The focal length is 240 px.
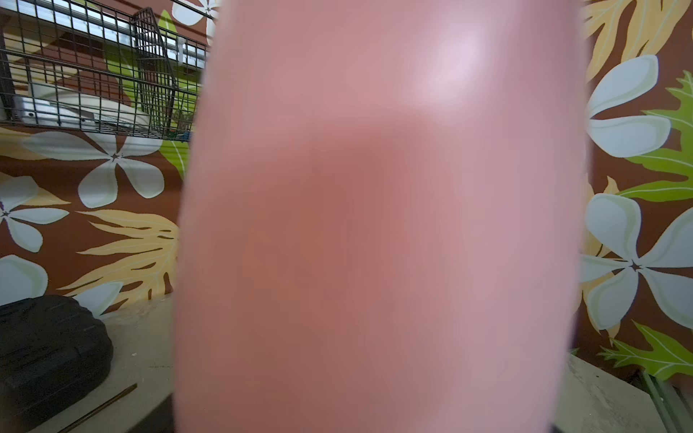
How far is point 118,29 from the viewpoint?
0.304 m

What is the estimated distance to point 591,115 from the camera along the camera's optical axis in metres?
0.467

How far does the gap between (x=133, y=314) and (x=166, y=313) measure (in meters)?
0.047

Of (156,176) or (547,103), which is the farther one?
(156,176)

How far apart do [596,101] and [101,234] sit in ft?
2.929

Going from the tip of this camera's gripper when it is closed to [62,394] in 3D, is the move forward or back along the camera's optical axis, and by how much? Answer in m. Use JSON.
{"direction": "forward", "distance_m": 0.151}

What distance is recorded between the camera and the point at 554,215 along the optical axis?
54 millimetres

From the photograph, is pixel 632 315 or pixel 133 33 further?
pixel 632 315

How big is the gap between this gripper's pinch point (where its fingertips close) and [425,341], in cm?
5.8

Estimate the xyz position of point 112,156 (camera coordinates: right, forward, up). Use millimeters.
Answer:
(-345, 360, 80)

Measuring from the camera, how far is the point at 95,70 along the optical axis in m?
0.313

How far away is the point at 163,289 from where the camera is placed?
0.468 metres

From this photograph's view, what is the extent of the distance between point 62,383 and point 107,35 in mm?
371

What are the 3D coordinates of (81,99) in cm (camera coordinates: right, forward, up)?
(-23.8, 21.9, 9.7)

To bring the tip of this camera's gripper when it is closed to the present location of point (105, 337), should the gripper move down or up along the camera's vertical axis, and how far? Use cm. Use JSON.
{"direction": "down", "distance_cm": 8.6}

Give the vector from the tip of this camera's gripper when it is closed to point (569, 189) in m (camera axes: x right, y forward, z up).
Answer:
(0.052, -0.039, 0.056)

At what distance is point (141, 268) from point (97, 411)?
22.1 cm

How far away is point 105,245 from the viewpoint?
38.3cm

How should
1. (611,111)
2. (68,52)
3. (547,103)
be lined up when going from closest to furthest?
(547,103)
(68,52)
(611,111)

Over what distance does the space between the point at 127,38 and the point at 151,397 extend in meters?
0.420

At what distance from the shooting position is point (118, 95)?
1.125 ft

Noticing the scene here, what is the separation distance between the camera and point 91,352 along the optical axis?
264mm

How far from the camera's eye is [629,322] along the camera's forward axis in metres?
0.475

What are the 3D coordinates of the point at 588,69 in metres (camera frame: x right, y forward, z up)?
(0.466, 0.463, 0.260)

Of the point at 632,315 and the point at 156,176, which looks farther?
the point at 632,315

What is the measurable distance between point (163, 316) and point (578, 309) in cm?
81.3

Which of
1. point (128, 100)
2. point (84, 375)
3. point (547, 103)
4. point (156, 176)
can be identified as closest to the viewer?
point (547, 103)
